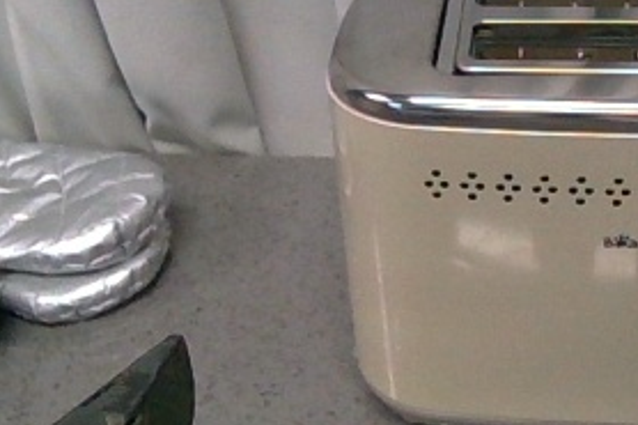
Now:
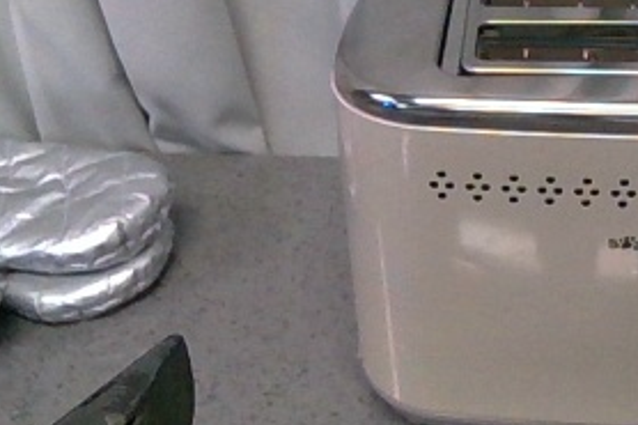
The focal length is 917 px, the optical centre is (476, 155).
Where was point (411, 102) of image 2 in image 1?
[406, 101]
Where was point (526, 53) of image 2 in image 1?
[521, 53]
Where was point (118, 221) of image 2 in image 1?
[114, 221]
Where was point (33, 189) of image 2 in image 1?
[29, 190]
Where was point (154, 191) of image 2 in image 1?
[151, 192]
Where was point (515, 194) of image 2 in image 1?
[509, 192]
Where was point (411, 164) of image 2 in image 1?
[407, 163]
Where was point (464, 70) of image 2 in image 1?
[459, 69]
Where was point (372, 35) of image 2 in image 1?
[368, 35]
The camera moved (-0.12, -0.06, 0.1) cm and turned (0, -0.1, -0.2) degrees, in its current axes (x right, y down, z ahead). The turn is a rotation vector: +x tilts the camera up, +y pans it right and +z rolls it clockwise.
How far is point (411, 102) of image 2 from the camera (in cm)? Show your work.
In image 1: (406, 101)
Lens distortion: small
Corrected for the turn = (406, 101) rotated by (0, 0.1, 0.2) degrees = (408, 101)
Shift in x = 408 − 411 = -3 px, too small to triangulate
Depth ≈ 32.8 cm
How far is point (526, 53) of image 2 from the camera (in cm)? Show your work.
In image 1: (521, 53)
Lens distortion: small
Corrected for the turn = (521, 53) rotated by (0, 0.1, 0.2) degrees = (523, 53)
Shift in x = 523 − 526 = -3 px, too small to triangulate
Depth ≈ 36.6 cm
